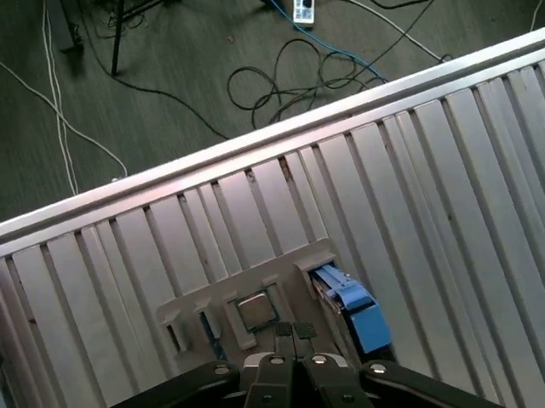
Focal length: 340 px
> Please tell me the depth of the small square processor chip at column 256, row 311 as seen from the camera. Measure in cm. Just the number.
35.4
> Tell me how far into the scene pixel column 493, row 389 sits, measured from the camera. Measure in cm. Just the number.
38.3
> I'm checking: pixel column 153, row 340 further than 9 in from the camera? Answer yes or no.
Yes
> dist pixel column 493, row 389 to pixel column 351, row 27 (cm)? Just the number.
123.1
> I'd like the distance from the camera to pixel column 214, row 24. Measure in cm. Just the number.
122.3
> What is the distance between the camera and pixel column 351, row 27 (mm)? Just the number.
1244
